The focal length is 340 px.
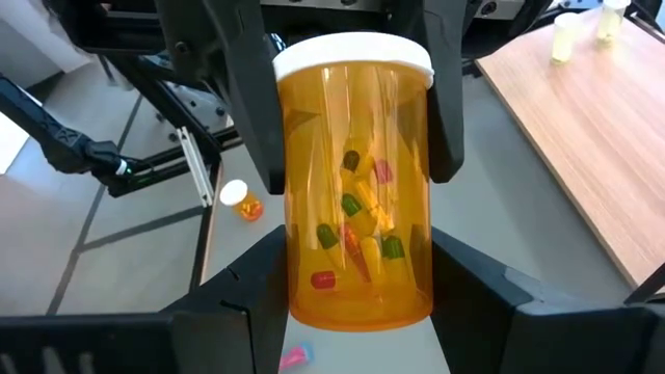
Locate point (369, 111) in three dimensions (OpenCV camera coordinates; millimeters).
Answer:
(9, -17, 79)

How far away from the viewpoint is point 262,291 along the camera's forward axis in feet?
0.226

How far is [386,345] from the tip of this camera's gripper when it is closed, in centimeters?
32.6

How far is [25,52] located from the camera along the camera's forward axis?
370.6 cm

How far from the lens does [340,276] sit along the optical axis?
0.265ft

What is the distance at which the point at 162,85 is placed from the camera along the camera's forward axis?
561 mm

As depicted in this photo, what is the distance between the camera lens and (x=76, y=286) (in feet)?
5.596

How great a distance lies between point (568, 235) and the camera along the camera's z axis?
1.255ft

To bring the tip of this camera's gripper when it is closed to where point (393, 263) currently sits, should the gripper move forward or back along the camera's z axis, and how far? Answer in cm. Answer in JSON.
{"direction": "back", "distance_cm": 2.9}

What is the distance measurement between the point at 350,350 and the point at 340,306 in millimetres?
358

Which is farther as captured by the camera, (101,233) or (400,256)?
(101,233)

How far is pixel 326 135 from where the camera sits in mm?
81

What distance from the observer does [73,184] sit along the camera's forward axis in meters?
2.363

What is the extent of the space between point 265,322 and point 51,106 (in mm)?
4847

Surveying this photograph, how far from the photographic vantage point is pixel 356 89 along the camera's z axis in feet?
0.258

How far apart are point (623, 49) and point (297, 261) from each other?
572 mm

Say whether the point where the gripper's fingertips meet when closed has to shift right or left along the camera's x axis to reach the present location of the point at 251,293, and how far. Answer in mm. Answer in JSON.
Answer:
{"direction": "left", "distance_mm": 26}

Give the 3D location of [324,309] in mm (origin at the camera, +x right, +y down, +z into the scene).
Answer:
(-2, 30, 82)

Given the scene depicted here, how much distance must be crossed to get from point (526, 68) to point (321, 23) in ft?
1.532

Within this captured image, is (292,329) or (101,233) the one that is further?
(101,233)

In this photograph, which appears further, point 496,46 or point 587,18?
point 587,18

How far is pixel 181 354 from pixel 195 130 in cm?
65.8

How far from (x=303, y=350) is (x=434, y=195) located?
26.4 centimetres

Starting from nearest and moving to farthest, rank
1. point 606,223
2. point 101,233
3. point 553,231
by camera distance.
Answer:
point 606,223, point 553,231, point 101,233

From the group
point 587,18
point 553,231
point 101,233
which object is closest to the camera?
point 553,231

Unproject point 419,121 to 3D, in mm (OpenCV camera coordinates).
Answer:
(23, -17, 87)

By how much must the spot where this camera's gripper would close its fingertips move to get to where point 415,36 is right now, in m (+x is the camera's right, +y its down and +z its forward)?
(0.017, -0.067, 0.002)
